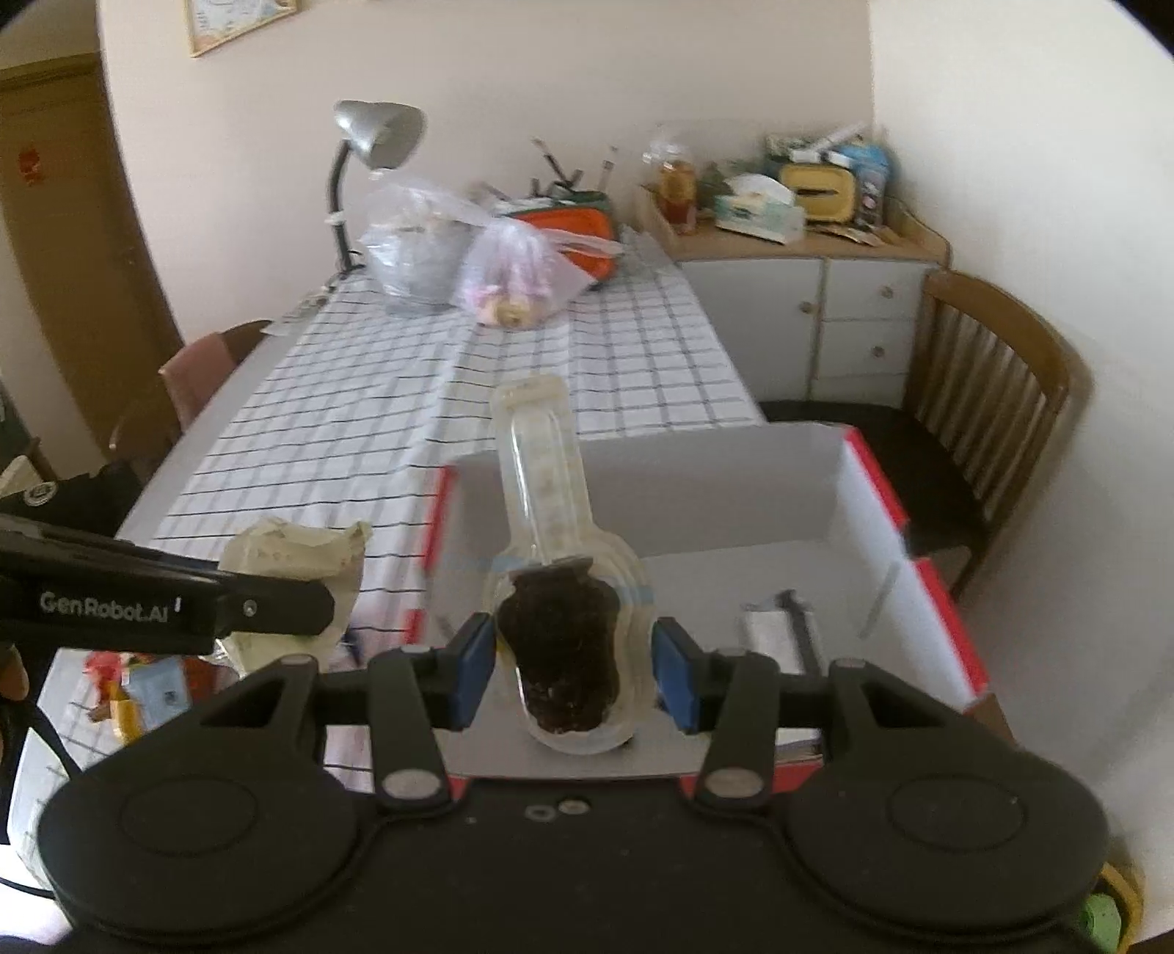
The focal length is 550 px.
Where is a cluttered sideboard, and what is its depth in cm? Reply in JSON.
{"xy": [817, 316], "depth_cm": 95.1}
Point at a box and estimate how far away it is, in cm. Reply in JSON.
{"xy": [731, 518], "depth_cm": 38.9}
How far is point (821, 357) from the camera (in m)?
1.01
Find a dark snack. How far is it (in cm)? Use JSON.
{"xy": [560, 614], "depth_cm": 13.8}
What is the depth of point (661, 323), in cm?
71.8
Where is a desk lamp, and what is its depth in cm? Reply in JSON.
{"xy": [381, 133], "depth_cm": 72.2}
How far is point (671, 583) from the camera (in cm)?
39.1
